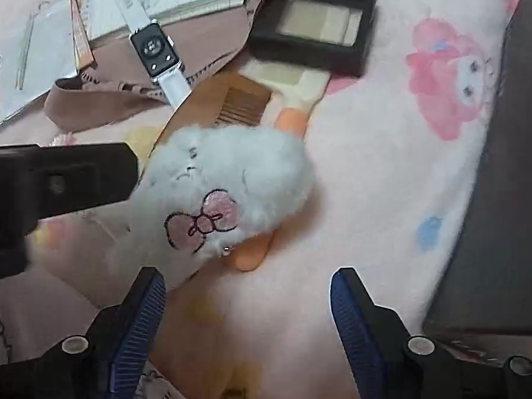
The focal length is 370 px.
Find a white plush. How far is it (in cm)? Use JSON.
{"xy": [216, 187], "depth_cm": 14.9}
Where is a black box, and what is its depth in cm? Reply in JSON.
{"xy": [509, 293], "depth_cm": 9.0}
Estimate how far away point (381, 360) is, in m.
0.071
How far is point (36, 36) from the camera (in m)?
0.249
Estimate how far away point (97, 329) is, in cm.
8.2
